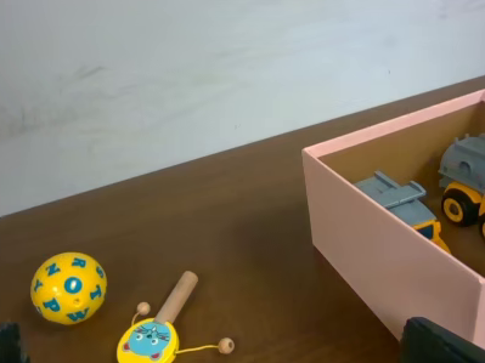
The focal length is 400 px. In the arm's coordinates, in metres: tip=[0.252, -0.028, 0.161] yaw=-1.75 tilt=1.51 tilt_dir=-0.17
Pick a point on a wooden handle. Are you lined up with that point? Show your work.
Wooden handle: at (175, 301)
Spot straight below the gripper: below the image
Offset right in the image ≈ -0.070 m
Offset up in the image ≈ 0.189 m
Image right, in the arm's axes = (cos(yaw), sin(yaw)) = (cos(-1.75), sin(-1.75)) = (-0.178, -0.984)
Image up, in the arm's axes = (-sin(yaw), cos(yaw)) = (0.984, -0.178)
Move = offset right * image right + offset up * image up = -0.070 * (-0.178, -0.984) + 0.189 * (0.984, -0.178) = (0.198, 0.035) m
Target = tip + move = (0.252, -0.028) + (0.198, 0.035) = (0.450, 0.007) m
Length of the move = sqrt(0.198^2 + 0.035^2) = 0.201 m
Lined up (within 0.02 m)? 0.201 >= 0.02, so no
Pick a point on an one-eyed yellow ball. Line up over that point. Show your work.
One-eyed yellow ball: at (71, 278)
Spot straight below the gripper: below the image
Offset right in the image ≈ -0.149 m
Offset up in the image ≈ 0.189 m
Image right, in the arm's axes = (cos(yaw), sin(yaw)) = (cos(-1.75), sin(-1.75)) = (-0.178, -0.984)
Image up, in the arm's axes = (-sin(yaw), cos(yaw)) = (0.984, -0.178)
Move = offset right * image right + offset up * image up = -0.149 * (-0.178, -0.984) + 0.189 * (0.984, -0.178) = (0.212, 0.113) m
Target = tip + move = (0.252, -0.028) + (0.212, 0.113) = (0.464, 0.085) m
Length of the move = sqrt(0.212^2 + 0.113^2) = 0.240 m
Already lined up (within 0.02 m)? 0.240 >= 0.02, so no
